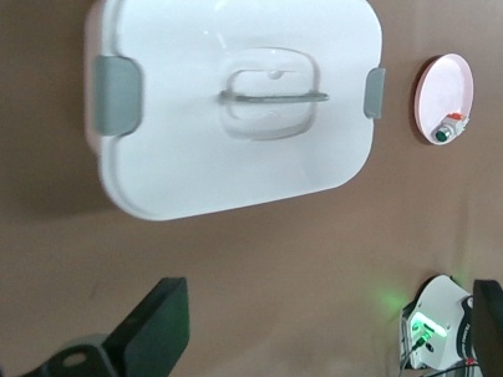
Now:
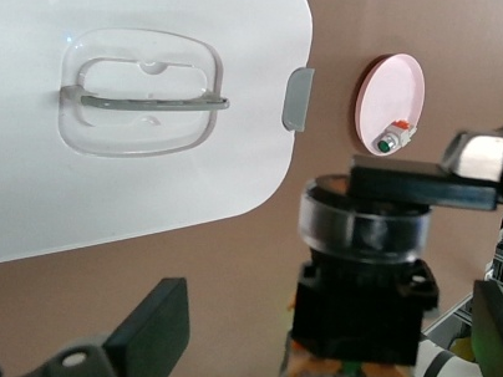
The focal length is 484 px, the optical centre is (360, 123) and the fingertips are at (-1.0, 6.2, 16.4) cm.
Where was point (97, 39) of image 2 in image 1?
[240, 56]
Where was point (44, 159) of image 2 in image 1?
[212, 143]
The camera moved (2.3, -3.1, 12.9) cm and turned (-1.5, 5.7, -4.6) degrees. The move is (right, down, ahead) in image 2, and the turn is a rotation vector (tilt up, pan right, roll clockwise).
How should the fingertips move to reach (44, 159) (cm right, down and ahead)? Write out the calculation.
Same point in image 1: (212, 143)
Lens distortion: small
With the camera's turn undone = (212, 143) rotated by (1.5, -5.7, 4.6) degrees = (157, 116)
Parallax in x = 157 − 44 = 113 px
Pixels from centre = 157 − 360 = -203 px
Depth = (focal length × move right − pixels from centre × move ahead) / parallax = (484 × 2.3 − (-203) × 12.9) / 113 = (1113.2 − (-2618.7)) / 113 = 3731.9 / 113 = 33.0 cm
Right of the camera ≈ -21.8 cm
Down from the camera ≈ 2.5 cm
Offset = (right, down, depth) − fingertips = (-21.8, 2.5, 33.0) − (-1.0, 6.2, 16.4) = (-20.8, -3.7, 16.6) cm
Between the fingers? no
